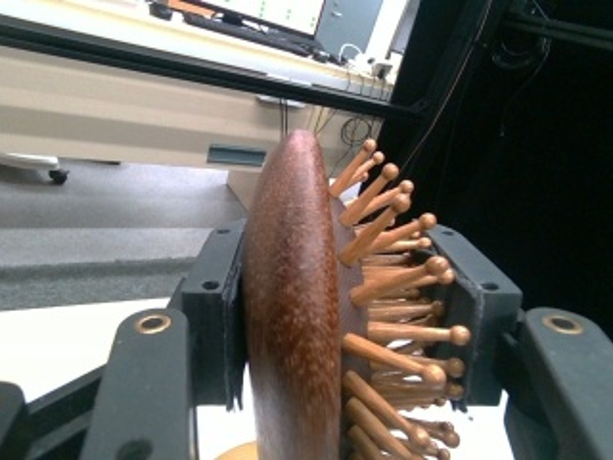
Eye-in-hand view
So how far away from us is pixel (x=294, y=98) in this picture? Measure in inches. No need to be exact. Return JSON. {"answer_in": 42}
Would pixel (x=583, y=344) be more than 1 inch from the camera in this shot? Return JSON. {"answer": true}
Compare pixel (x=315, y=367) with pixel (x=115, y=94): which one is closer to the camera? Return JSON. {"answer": "pixel (x=315, y=367)"}
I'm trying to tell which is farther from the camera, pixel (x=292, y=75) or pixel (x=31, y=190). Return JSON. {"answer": "pixel (x=31, y=190)"}
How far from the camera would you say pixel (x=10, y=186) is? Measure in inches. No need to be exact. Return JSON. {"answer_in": 60}
